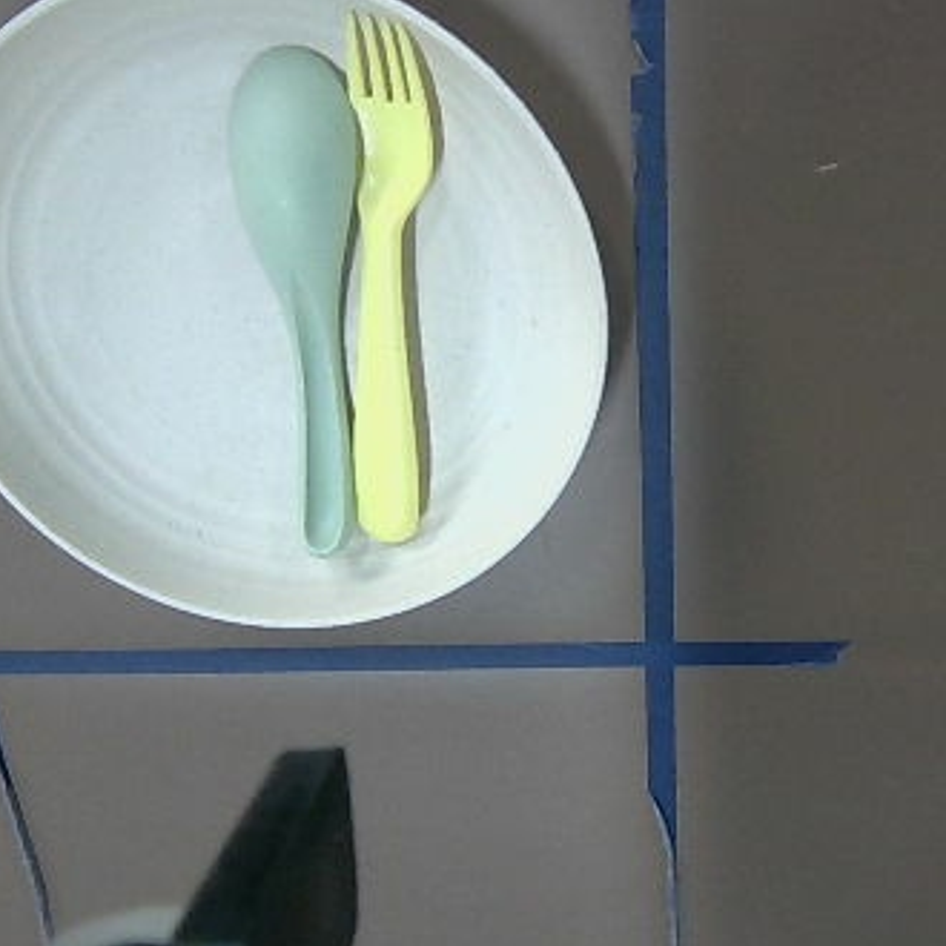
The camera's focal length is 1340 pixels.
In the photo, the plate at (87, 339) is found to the left of the gripper.
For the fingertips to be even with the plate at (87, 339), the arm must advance 25.0 cm.
